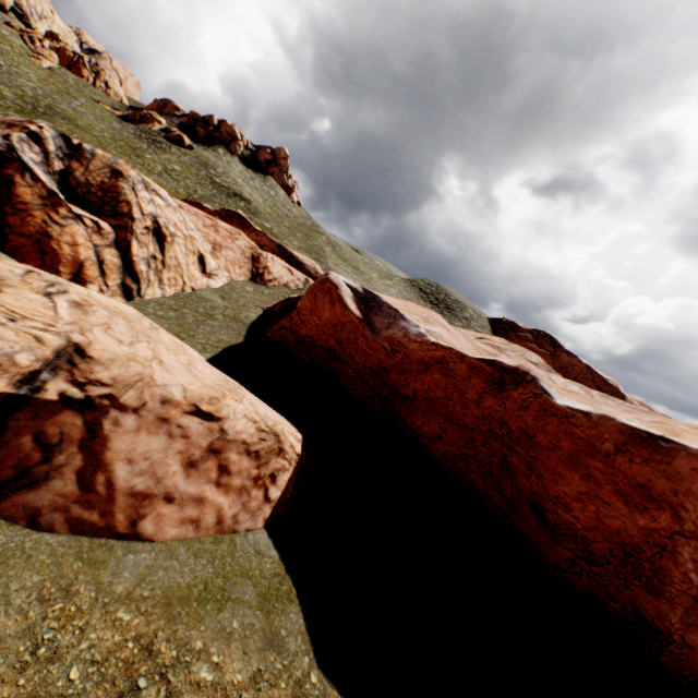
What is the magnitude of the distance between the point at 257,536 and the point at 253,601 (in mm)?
1775

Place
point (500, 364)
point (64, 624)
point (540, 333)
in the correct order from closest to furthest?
point (64, 624) → point (500, 364) → point (540, 333)

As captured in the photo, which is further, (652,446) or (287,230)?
(287,230)

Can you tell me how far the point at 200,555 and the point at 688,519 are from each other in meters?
14.4

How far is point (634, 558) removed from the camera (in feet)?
38.6

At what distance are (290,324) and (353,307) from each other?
4.89 m

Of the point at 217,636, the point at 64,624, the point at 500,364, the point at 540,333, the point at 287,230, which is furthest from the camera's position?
the point at 540,333

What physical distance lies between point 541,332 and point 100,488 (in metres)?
61.3

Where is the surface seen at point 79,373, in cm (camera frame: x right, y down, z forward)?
(-711, 65, 919)

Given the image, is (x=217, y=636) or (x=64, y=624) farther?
(x=217, y=636)

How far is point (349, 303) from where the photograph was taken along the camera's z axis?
18.0 m

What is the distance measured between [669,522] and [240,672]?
12.9m

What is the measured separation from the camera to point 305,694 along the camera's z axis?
25.0 feet

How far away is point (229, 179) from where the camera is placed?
55.0 meters

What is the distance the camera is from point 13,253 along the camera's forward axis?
14633 mm

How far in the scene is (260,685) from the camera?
7.40 m

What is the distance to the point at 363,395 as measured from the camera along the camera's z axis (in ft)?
64.4

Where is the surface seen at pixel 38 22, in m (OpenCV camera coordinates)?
(-63.57, -66.92, 71.50)

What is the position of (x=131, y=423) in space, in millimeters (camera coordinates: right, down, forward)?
(-5884, 2020, 9438)

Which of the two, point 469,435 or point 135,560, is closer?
point 135,560

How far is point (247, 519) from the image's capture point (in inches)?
408

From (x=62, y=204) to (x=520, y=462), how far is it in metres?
22.9

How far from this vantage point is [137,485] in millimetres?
9070
